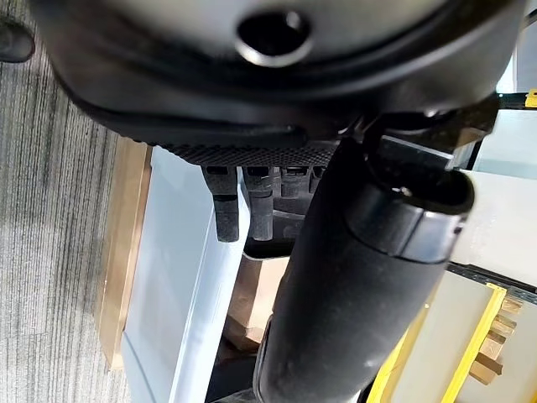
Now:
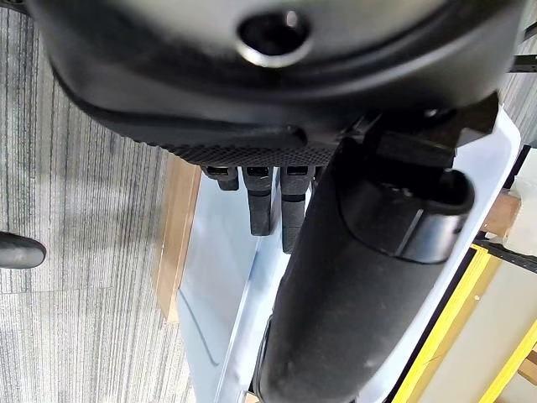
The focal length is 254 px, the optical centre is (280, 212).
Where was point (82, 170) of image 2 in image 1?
[10, 205]
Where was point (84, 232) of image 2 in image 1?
[12, 273]
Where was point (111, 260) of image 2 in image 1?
[45, 302]
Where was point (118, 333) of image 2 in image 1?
[56, 384]
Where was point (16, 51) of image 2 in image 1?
out of view
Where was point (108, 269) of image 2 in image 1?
[42, 312]
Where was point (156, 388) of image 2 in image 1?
out of view
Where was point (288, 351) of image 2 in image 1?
on the gripper
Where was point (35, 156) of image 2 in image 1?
out of view
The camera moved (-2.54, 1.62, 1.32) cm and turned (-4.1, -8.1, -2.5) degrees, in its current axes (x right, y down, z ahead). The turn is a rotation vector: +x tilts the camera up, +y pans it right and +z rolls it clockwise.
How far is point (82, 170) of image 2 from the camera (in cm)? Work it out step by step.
Same point in image 1: (10, 205)
Lens distortion: small
Without the rotation = (10, 205) rotated by (4.1, 8.1, 2.5) degrees = (77, 179)
Parallax in y = 179 - 170 = 9 px, too small to triangulate
Depth by eye ≈ 48.2 cm
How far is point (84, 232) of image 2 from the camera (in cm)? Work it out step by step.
Same point in image 1: (12, 273)
Lens distortion: small
Without the rotation = (12, 273) rotated by (4.1, 8.1, 2.5) degrees = (79, 238)
Parallax in y = 238 - 232 = 6 px, too small to triangulate
Depth by eye ≈ 52.5 cm
